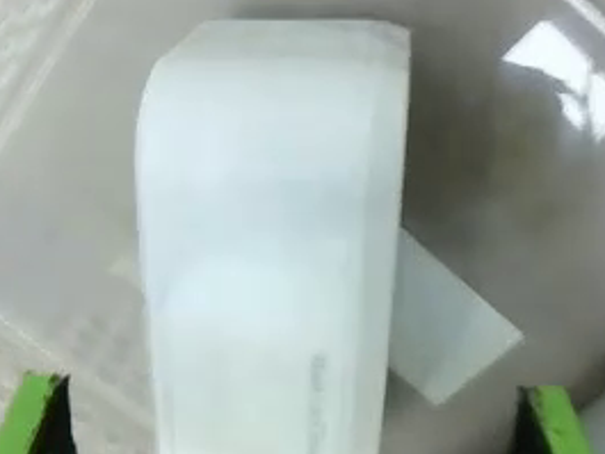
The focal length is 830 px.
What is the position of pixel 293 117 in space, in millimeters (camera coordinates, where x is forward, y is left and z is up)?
(141, 1, 19)

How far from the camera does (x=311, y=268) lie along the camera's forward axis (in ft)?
0.50

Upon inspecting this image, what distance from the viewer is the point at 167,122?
0.14 metres

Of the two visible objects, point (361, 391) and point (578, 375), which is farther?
point (578, 375)

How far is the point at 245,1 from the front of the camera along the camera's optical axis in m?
0.20

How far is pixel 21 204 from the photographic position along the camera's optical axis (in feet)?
0.79

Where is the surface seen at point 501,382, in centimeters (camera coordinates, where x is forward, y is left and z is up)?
(23.3, -5.7, -4.5)

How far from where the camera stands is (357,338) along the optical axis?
156 mm

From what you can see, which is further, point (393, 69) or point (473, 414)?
point (473, 414)

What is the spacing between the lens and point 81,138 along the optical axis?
0.23 meters

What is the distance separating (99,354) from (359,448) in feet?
0.38

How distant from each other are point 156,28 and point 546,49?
9.8 centimetres

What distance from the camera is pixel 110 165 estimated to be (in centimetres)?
22.9

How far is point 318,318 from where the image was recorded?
155 mm

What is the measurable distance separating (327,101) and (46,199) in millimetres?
128

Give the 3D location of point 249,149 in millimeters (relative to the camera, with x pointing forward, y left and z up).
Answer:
(144, 9, 13)

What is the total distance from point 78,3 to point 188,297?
9.5cm

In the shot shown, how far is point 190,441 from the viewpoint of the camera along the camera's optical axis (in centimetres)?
17.5

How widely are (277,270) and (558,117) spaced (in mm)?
87

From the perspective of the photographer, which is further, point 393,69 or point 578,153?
point 578,153
